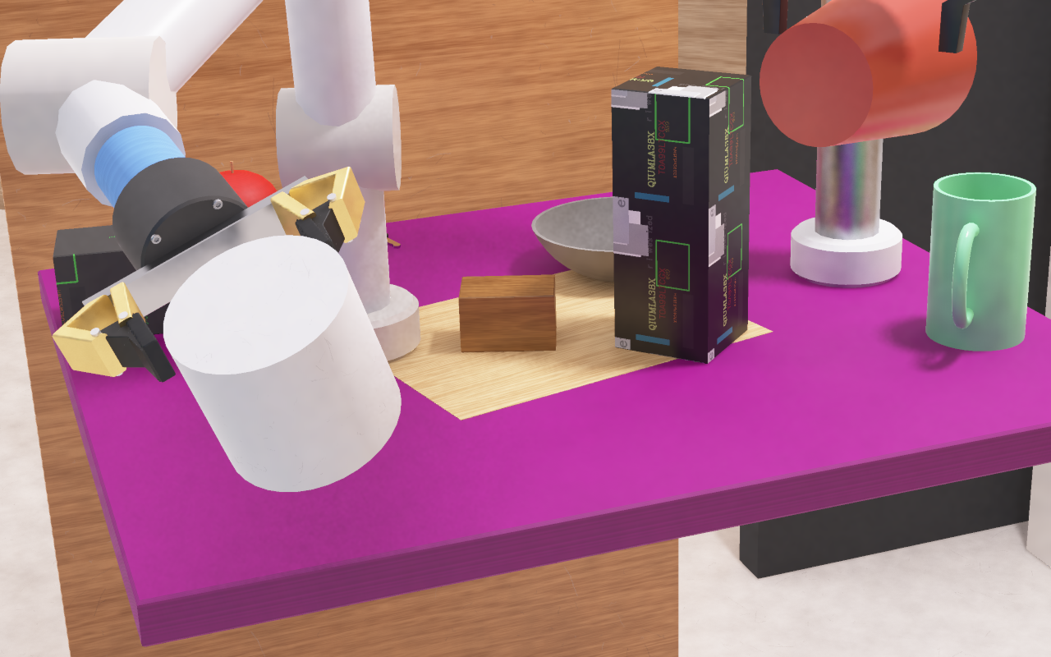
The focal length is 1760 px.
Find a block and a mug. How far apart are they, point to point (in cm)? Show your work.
Block: at (507, 313), depth ≈ 127.6 cm
Mug: at (979, 260), depth ≈ 123.6 cm
Difference across the image ≈ 33.4 cm
Depth difference = 127.6 − 123.6 = 4.0 cm
Total distance = √(difference across the image² + depth difference²) = √(33.4² + 4.0²) = 33.6 cm
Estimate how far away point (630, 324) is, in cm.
127.4
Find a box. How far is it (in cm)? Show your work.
Pixel: (681, 211)
Edge pixels: (681, 69), (681, 358)
Size in pixels = 358 − 69 = 289 px
Real size ≈ 20.5 cm
Depth = focal length × real size / size in pixels = 1760 × 20.5 / 289 = 124.8 cm
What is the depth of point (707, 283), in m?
1.231
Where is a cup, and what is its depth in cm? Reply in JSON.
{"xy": [865, 72], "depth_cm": 86.2}
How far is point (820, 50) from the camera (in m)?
0.872
